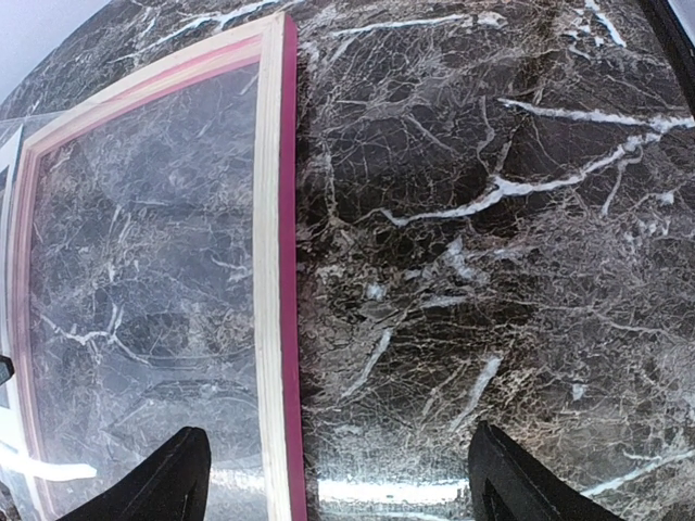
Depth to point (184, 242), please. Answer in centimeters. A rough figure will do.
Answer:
22 cm or so.
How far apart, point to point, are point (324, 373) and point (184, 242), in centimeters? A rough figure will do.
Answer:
Somewhere around 12 cm.
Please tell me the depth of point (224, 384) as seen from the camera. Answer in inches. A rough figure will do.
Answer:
The camera is 8 in from point (224, 384).
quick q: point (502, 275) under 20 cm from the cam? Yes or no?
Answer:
Yes
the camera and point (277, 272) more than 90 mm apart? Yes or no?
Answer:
Yes
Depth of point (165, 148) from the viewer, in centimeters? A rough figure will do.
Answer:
About 23 cm.
